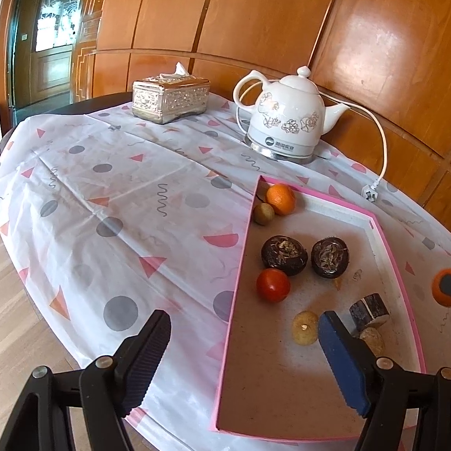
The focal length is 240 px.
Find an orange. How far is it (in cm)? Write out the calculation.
Pixel: (281, 197)
Endpoints: (271, 186), (292, 211)
Size in the image = √((292 − 271)² + (211 − 186)²) = 33 px
Real size ≈ 4.0 cm
Distance from the camera = focal length × real size ÷ size in the image = 240 × 4.0 ÷ 33 = 29.1 cm
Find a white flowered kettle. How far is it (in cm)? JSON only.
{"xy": [290, 118], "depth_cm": 38.6}
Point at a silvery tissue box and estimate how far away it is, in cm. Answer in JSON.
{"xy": [165, 97], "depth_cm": 42.7}
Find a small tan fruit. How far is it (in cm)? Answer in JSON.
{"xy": [305, 322], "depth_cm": 17.9}
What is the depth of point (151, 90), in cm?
41.9
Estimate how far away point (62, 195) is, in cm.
24.1
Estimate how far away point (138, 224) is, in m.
0.242
